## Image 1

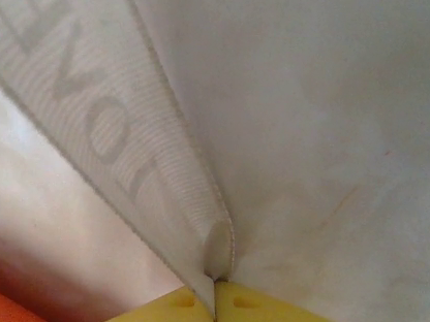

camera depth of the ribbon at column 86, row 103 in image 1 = 5.6 centimetres
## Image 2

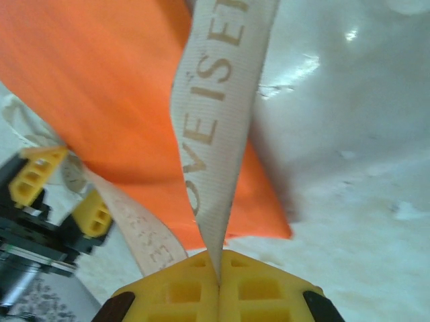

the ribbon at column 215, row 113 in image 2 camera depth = 6.8 centimetres
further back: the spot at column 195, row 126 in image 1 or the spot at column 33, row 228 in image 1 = the spot at column 33, row 228 in image 1
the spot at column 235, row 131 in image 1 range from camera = 6.6 centimetres
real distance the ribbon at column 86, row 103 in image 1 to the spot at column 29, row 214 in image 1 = 5.4 centimetres
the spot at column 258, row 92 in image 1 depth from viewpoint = 6.1 centimetres
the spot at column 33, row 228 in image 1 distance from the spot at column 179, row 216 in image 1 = 5.0 centimetres
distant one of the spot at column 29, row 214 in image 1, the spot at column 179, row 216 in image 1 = the spot at column 29, row 214 in image 1
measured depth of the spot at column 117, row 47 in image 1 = 5.6 centimetres
